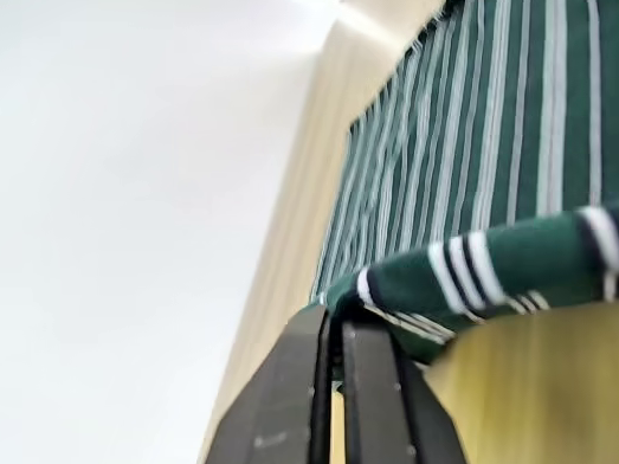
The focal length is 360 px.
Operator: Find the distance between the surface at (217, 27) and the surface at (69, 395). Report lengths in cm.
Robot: 69.4 centimetres
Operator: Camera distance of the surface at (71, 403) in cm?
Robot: 51.8 centimetres
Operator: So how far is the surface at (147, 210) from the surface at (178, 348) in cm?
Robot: 23.6 centimetres
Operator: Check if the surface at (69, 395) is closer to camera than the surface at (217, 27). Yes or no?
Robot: Yes
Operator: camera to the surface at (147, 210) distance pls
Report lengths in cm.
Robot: 62.1 centimetres
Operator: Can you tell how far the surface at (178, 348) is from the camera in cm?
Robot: 58.9 centimetres
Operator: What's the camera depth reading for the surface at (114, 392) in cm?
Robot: 54.0 centimetres
